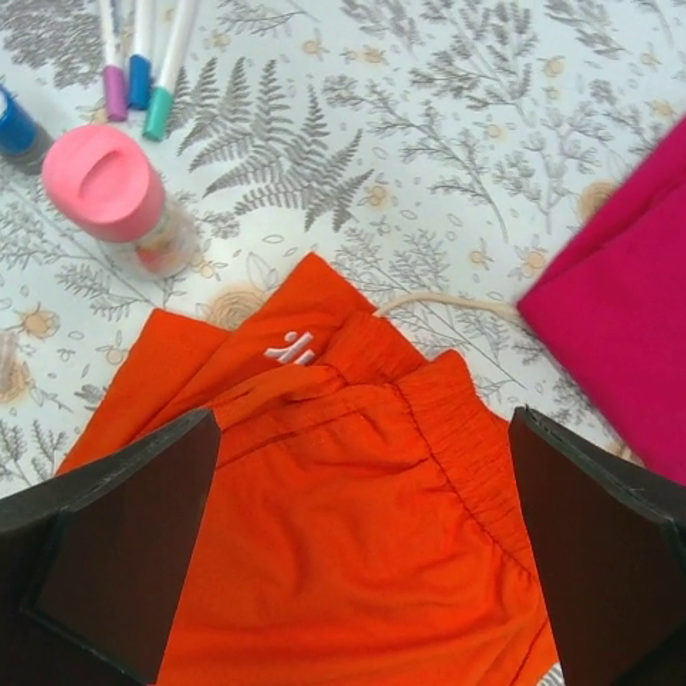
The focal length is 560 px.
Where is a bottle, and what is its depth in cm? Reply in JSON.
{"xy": [102, 182], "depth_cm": 22.5}
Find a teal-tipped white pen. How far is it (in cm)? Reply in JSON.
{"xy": [185, 20], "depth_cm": 35.7}
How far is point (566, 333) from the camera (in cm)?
36.8
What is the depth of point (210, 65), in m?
0.358
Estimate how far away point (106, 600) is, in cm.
8.7
